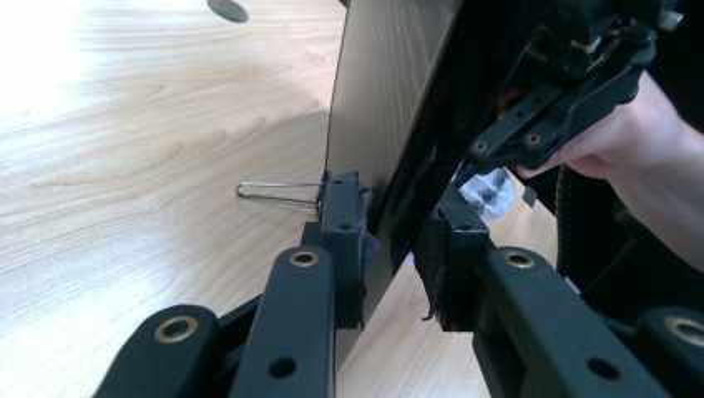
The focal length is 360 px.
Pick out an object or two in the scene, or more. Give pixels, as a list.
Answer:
- thin brown panel (382, 100)

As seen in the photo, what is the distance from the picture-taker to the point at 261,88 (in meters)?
0.377

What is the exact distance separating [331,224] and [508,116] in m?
0.126

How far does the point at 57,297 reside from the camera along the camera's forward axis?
19.3 centimetres

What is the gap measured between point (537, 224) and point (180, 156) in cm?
45.9

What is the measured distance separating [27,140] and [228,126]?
13.8 centimetres

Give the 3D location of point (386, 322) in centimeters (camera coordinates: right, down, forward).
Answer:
(2.7, 9.9, 29.0)

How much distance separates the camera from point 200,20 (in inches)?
15.46

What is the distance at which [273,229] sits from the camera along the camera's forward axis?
0.935 ft

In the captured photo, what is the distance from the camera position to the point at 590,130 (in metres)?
0.187

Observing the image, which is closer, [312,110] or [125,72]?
[125,72]

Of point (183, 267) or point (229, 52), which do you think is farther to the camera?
point (229, 52)

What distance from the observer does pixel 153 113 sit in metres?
0.292

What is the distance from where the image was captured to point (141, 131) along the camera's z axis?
0.276m

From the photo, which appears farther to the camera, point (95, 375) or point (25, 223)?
point (25, 223)

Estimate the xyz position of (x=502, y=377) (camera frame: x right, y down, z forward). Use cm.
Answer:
(2.9, 3.4, 6.9)

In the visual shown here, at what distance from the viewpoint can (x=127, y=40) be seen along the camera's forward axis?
322mm

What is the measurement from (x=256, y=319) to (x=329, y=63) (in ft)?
1.526
